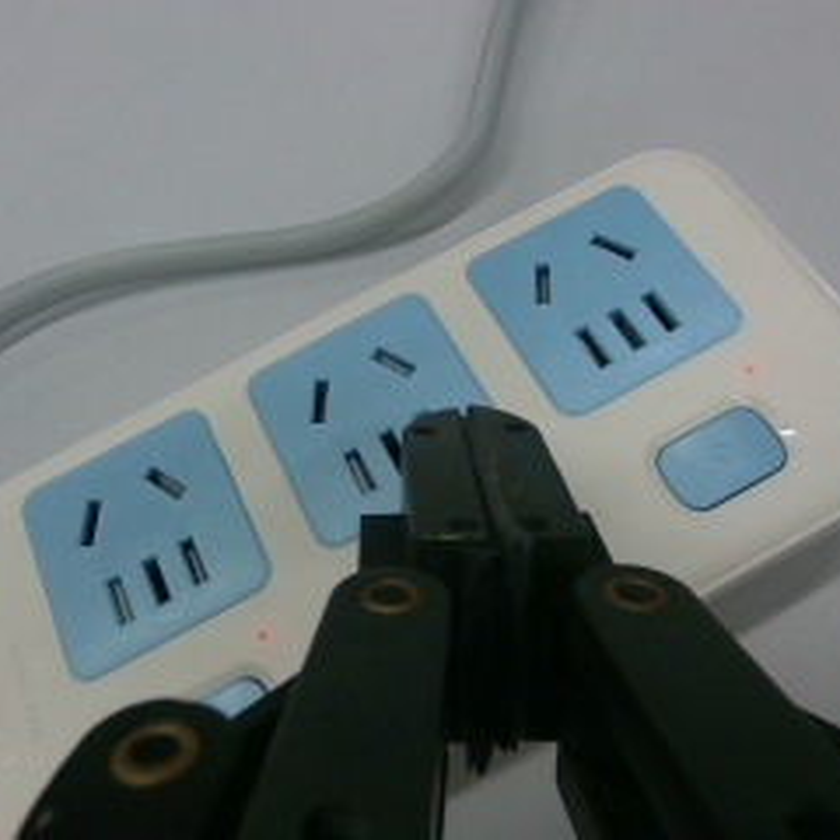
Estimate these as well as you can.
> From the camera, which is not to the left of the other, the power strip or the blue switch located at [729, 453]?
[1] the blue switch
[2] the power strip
[1] the blue switch
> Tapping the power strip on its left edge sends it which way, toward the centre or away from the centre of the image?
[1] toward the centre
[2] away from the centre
[1] toward the centre
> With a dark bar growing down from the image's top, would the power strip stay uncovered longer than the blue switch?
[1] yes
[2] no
[1] yes
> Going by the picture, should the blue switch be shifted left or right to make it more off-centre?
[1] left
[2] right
[2] right
